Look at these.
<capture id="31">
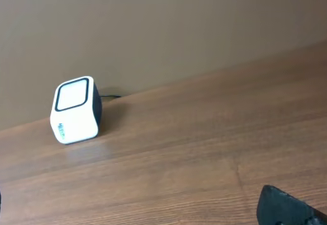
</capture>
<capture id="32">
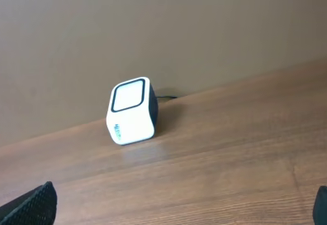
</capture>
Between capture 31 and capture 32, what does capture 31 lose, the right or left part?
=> Left.
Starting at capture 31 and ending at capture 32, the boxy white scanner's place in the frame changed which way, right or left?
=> Right.
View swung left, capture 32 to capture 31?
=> No.
